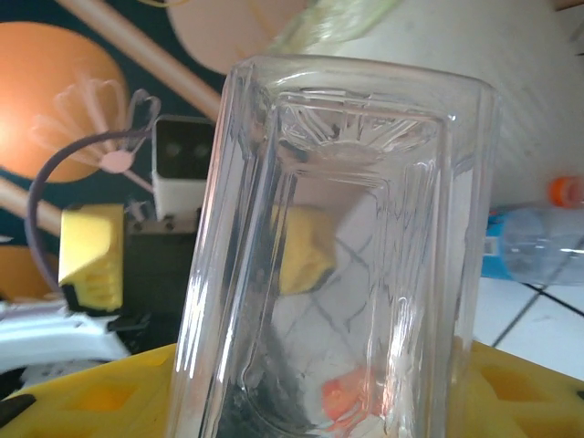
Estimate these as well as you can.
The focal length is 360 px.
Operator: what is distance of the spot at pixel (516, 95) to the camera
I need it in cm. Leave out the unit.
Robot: 31
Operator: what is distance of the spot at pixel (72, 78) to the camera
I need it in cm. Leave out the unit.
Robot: 61
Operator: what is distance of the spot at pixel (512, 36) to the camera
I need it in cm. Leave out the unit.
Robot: 29
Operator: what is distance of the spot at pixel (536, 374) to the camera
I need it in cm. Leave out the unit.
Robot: 7
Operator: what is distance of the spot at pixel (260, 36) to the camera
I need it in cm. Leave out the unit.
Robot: 67
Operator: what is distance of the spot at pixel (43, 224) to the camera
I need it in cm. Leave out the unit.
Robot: 66
